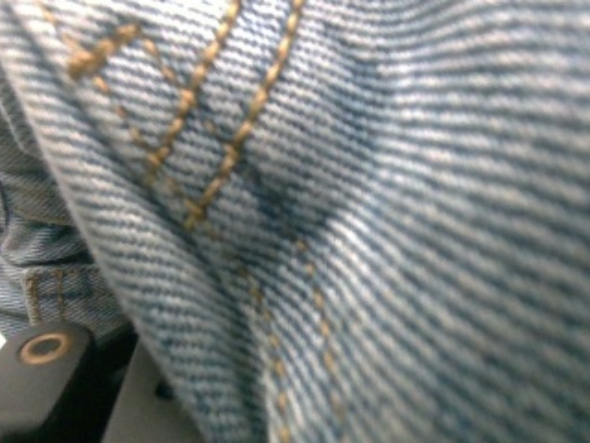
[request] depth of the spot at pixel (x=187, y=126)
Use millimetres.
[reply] Estimated at 59 millimetres.
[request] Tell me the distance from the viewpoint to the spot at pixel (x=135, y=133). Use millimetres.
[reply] The depth is 58 millimetres.
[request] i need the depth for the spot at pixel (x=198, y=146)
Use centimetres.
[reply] Maybe 6 centimetres.
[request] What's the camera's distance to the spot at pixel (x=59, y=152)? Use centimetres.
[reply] I'd say 6 centimetres.
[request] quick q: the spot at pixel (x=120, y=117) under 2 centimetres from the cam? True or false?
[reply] false
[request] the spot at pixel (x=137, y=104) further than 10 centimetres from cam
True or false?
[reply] false
